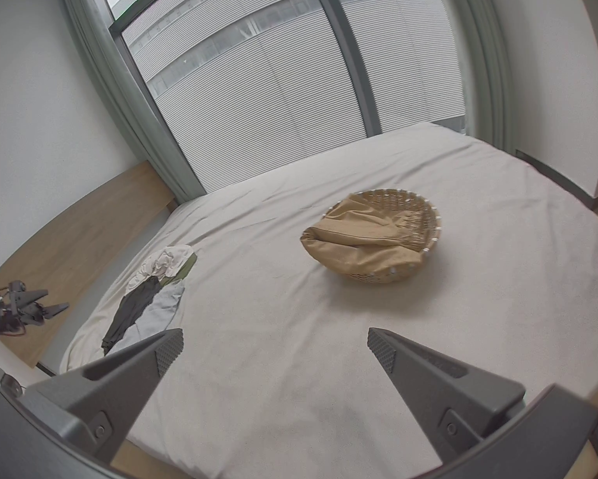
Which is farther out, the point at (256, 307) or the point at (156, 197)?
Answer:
point at (156, 197)
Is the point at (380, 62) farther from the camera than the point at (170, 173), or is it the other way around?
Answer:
point at (170, 173)
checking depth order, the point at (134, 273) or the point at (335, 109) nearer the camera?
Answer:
point at (134, 273)
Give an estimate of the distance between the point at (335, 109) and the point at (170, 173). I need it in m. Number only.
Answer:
1.294
